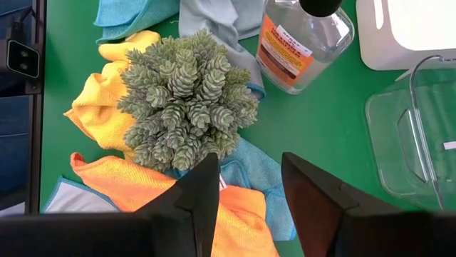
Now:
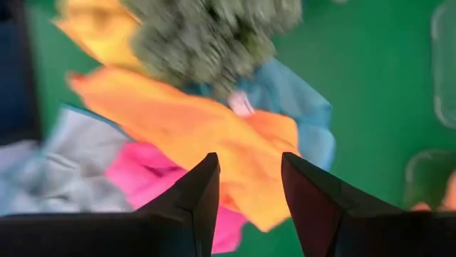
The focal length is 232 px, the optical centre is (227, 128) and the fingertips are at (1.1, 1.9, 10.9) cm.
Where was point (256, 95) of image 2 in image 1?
[229, 172]
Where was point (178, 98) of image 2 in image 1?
[160, 180]
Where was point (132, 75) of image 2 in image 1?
[124, 161]
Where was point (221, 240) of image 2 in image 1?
out of view
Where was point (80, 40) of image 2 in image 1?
[83, 126]
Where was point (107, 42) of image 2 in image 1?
[105, 130]
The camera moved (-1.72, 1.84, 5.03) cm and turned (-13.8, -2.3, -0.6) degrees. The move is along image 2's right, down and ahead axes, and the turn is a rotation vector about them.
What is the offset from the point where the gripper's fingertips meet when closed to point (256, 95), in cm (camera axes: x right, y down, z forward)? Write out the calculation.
Match in image 1: (229, 172)
Lens distortion: small
With the camera's turn undone = (229, 172) rotated by (13.8, 2.3, 0.6) degrees = (238, 116)
Disparity in y = 116 - 95 = 21 px
Pixels from centre = 116 - 128 = -12 px
Depth = (focal length * move down - pixels from centre * move ahead) / disparity = (232 * 1.84 - (-12) * 5.03) / 21 = (426.88 - (-60.36)) / 21 = 487.24 / 21 = 23.2 cm
Right of the camera = (x - centre x) * depth / focal length = (256 - 227) * 23.2 / 232 = 2.9 cm
Down from the camera = (y - centre y) * depth / focal length = (95 - 128) * 23.2 / 232 = -3.3 cm
From the fingertips = (right, down, depth) - fingertips = (2.9, -3.3, 23.2) - (1.1, 1.9, 10.9) = (1.8, -5.2, 12.3) cm
Between the fingers? no
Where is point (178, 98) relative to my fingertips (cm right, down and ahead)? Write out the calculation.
Match in image 1: (160, 180)
Lens distortion: small
With the camera's turn undone = (160, 180) rotated by (13.8, 2.3, 0.6) degrees = (171, 122)
Disparity in y = 122 - 98 = 24 px
Pixels from centre = 122 - 128 = -6 px
Depth = (focal length * move down - pixels from centre * move ahead) / disparity = (232 * 1.84 - (-6) * 5.03) / 24 = (426.88 - (-30.18)) / 24 = 457.06 / 24 = 19.0 cm
Right of the camera = (x - centre x) * depth / focal length = (178 - 227) * 19.0 / 232 = -4.0 cm
Down from the camera = (y - centre y) * depth / focal length = (98 - 128) * 19.0 / 232 = -2.5 cm
From the fingertips = (right, down, depth) - fingertips = (-4.0, -2.5, 19.0) - (1.1, 1.9, 10.9) = (-5.1, -4.4, 8.1) cm
Between the fingers? no
